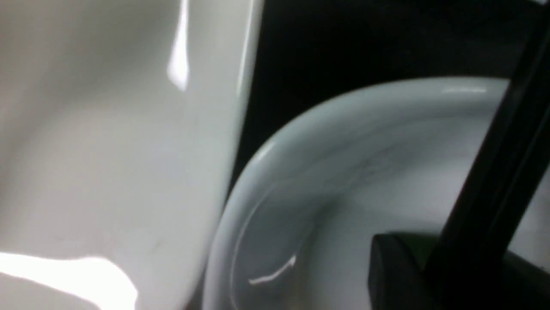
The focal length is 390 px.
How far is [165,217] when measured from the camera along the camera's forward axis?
11.6 centimetres

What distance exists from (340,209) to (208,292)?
43 millimetres

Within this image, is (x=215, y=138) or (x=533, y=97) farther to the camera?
(x=215, y=138)

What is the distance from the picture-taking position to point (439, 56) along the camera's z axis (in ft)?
0.341

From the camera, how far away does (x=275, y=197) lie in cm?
10.1

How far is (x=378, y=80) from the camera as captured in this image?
0.104m

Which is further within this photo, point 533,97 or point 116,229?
point 116,229

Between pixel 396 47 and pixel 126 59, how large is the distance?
7.2 centimetres

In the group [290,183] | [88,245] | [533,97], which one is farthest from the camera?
[88,245]

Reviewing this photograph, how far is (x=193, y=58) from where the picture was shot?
0.104 meters

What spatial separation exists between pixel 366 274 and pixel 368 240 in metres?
0.011

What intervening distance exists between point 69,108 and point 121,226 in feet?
0.122

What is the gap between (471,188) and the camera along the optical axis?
8.4 centimetres

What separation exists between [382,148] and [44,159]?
9.8 centimetres

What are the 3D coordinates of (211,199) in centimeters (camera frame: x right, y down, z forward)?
(-2.1, 1.1, 11.5)

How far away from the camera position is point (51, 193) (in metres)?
0.119

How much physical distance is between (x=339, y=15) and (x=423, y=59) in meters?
0.025

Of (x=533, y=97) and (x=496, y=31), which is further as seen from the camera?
(x=496, y=31)

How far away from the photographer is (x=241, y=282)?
0.109 meters

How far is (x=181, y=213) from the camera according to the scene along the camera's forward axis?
0.116 meters

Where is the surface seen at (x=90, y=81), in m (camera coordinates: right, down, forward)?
(-0.053, -0.022, 0.108)

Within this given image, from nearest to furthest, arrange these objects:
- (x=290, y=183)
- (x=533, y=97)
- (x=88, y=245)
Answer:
(x=533, y=97) < (x=290, y=183) < (x=88, y=245)

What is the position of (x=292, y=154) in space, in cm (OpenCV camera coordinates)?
(0.2, -0.2, 9.2)
